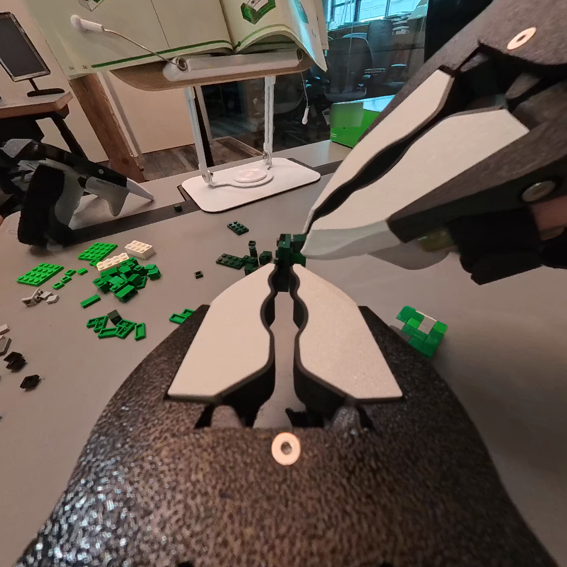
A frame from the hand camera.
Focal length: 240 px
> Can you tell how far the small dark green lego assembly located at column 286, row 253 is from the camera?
5.1 in
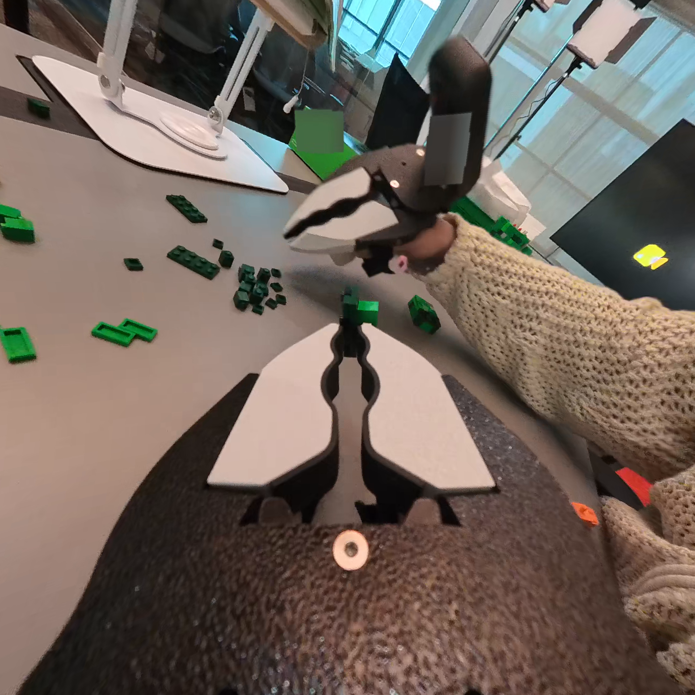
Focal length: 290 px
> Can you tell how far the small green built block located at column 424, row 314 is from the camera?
14.2 in
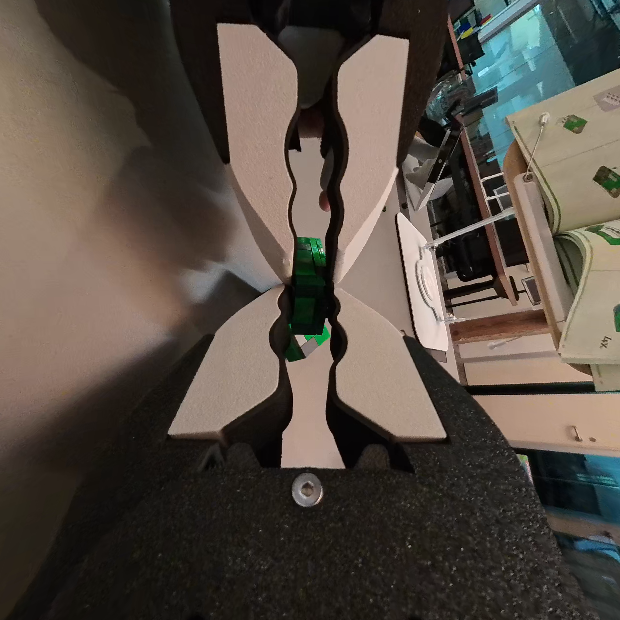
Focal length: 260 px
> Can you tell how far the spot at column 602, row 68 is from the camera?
123.5 in
